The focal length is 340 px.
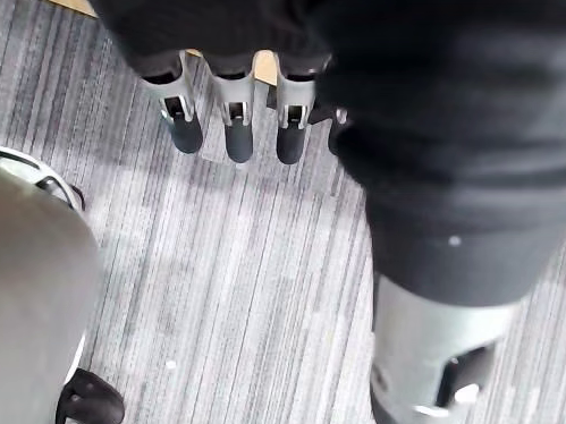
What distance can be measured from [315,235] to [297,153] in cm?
46.5

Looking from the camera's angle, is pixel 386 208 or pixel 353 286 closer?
pixel 386 208

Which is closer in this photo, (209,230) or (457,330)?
(457,330)

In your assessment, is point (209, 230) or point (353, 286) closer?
point (209, 230)

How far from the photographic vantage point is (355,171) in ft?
0.224

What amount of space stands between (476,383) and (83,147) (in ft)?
1.864

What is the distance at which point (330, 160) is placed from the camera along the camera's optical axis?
657 mm

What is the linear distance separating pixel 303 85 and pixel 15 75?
20.61 inches

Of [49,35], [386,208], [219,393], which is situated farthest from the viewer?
[219,393]

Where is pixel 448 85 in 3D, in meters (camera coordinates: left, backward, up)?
(-0.023, -0.049, 0.017)

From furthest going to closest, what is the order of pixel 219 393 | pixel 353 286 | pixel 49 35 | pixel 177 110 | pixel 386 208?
pixel 353 286
pixel 219 393
pixel 49 35
pixel 177 110
pixel 386 208

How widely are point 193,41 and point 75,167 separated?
0.507 metres

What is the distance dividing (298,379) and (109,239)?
0.426 m

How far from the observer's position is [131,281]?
21.15 inches

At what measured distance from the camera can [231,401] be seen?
0.599 meters

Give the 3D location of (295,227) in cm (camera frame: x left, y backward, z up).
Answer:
(-2.3, -63.3, -2.9)

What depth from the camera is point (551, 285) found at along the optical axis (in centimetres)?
85.7

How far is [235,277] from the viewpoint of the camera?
0.596m

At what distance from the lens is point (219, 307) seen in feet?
1.925

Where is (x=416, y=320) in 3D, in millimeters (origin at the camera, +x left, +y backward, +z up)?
(-28, -70, -23)

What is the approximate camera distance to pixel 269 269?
2.021ft

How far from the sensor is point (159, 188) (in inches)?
21.70

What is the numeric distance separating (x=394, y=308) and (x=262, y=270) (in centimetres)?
54.8
